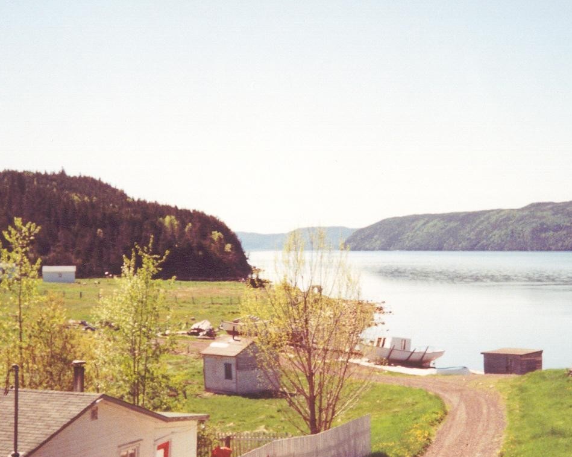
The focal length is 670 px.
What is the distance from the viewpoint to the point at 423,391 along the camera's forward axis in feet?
155

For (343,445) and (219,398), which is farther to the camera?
(219,398)

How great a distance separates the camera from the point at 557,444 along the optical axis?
92.7 ft

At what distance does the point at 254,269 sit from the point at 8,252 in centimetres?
1467

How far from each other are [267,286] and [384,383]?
2622 centimetres

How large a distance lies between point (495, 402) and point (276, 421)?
14.8m

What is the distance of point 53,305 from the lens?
126 feet

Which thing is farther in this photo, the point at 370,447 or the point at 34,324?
the point at 34,324

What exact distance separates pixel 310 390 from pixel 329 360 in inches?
64.0

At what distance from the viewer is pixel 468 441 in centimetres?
3306

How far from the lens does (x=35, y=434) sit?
1867cm

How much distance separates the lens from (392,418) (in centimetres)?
3912

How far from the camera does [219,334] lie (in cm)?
7281

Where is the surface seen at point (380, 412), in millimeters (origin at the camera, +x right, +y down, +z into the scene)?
(6176, 11989, 42872)

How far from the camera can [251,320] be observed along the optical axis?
32.6m

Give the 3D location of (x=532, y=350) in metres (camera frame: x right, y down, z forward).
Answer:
(22.31, 11.06, 58.73)

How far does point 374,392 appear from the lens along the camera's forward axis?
1944 inches

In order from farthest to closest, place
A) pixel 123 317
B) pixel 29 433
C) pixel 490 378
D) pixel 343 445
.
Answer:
pixel 490 378, pixel 123 317, pixel 343 445, pixel 29 433

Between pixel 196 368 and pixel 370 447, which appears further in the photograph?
pixel 196 368

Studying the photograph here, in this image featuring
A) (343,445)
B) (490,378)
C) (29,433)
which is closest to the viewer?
(29,433)

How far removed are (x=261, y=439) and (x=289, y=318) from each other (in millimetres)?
5785

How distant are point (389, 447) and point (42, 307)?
2024cm

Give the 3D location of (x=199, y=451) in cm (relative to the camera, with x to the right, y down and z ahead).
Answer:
(-398, 1027, 3079)
